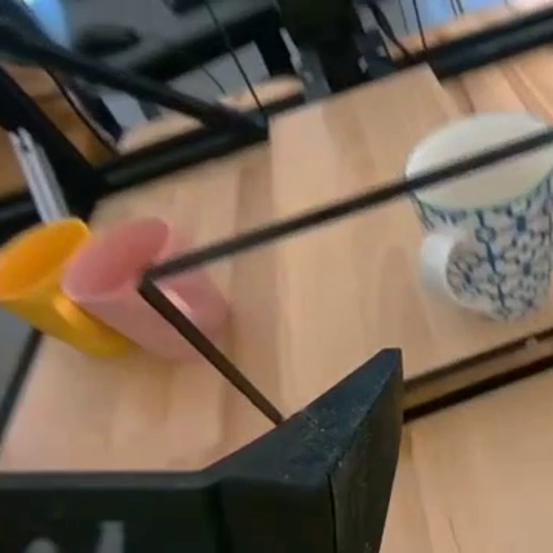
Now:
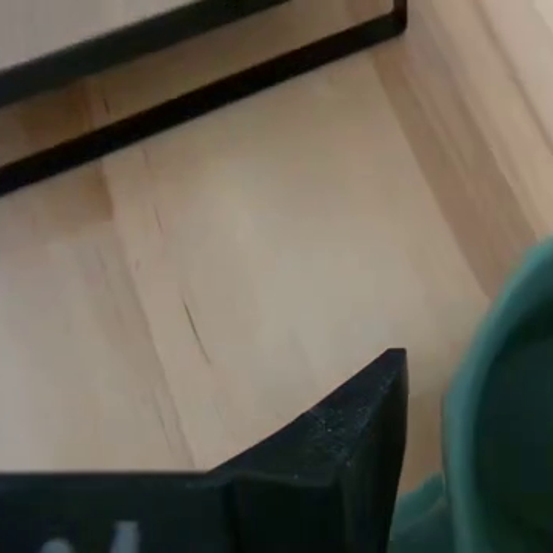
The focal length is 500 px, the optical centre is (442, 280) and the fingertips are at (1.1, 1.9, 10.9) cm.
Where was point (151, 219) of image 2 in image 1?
[433, 459]
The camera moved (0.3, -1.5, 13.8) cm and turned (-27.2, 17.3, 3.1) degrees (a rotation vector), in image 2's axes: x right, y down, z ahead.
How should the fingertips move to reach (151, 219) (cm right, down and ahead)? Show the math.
Same point in image 1: (433, 459)
Lens distortion: small
Corrected for the turn = (433, 459) rotated by (27.2, -17.3, -3.1) degrees = (282, 220)
Parallax in x = 282 - 151 = 131 px
Pixels from centre = 282 - 442 = -160 px
Depth = (focal length × move right - pixels from centre × move ahead) / parallax = (500 × 0.3 - (-160) × 13.8) / 131 = (150 - (-2208)) / 131 = 2358 / 131 = 18.0 cm
Right of the camera = (x - centre x) × depth / focal length = (151 - 442) × 18.0 / 500 = -10.5 cm
Down from the camera = (y - centre y) × depth / focal length = (219 - 280) × 18.0 / 500 = -2.2 cm
From the fingertips = (right, down, depth) - fingertips = (-10.5, -2.2, 18.0) - (1.1, 1.9, 10.9) = (-11.6, -4.1, 7.1) cm
Between the fingers? no
